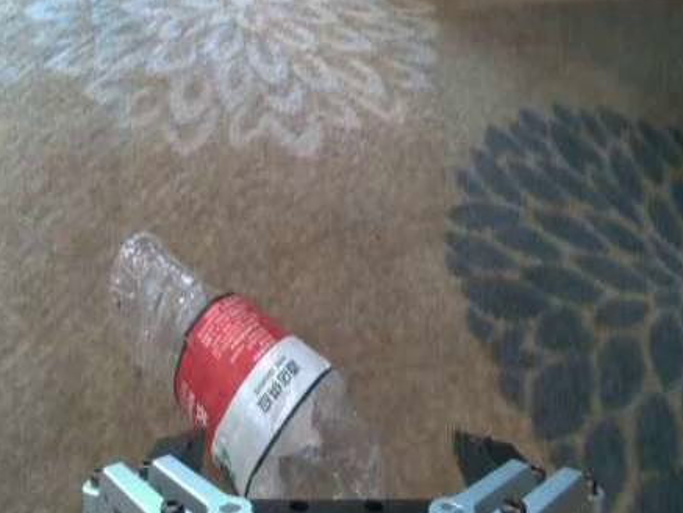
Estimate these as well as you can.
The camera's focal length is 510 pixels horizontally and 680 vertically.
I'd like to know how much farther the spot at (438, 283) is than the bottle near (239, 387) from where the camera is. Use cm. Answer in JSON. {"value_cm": 15.4}
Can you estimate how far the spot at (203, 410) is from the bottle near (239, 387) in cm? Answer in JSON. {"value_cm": 2.1}
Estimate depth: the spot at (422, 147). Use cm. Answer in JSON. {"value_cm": 46.4}
